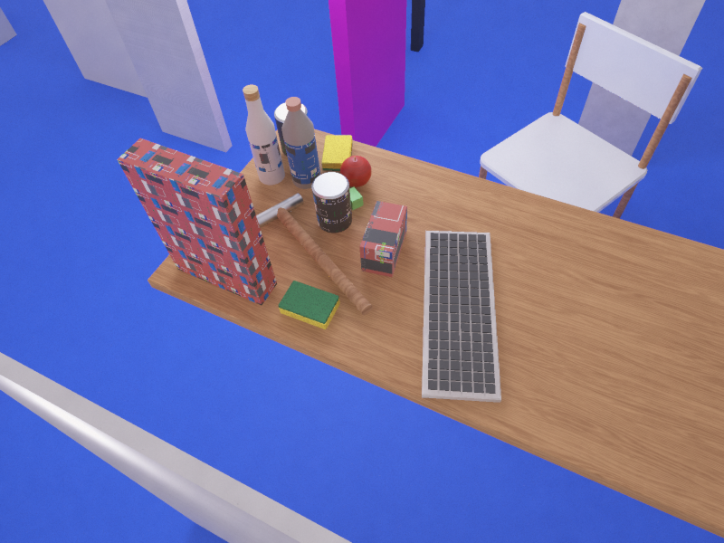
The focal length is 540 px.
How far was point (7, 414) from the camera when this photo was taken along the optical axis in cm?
193.0

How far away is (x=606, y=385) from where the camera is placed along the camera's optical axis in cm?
89.8

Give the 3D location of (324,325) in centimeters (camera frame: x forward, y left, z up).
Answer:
(97.3, 6.8, -9.8)

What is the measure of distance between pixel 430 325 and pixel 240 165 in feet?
6.341

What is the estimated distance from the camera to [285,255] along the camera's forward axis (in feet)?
3.585

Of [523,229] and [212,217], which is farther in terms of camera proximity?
[523,229]

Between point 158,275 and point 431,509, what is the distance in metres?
1.139

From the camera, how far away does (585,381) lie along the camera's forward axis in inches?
35.61

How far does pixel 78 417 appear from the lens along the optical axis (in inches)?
22.04

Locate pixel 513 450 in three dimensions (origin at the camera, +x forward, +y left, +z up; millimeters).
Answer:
(1773, -502, -592)

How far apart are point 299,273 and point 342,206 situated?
0.520 ft

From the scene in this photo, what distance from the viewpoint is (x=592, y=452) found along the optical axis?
83.6cm

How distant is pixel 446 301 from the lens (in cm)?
99.0

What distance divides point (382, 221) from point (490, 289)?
0.795 feet

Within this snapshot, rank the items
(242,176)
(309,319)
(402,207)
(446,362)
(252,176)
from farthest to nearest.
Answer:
(252,176) → (402,207) → (309,319) → (446,362) → (242,176)

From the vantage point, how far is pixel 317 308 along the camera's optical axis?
983 millimetres

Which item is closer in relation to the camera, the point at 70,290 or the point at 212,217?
the point at 212,217

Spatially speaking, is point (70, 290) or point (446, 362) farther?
point (70, 290)

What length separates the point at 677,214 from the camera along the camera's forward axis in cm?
232.9

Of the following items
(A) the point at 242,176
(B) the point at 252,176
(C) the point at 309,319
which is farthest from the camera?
(B) the point at 252,176

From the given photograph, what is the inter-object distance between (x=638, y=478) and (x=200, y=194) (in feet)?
2.588

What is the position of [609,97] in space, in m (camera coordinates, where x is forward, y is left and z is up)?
(2.280, -1.054, 0.742)

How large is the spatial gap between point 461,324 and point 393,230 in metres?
0.217
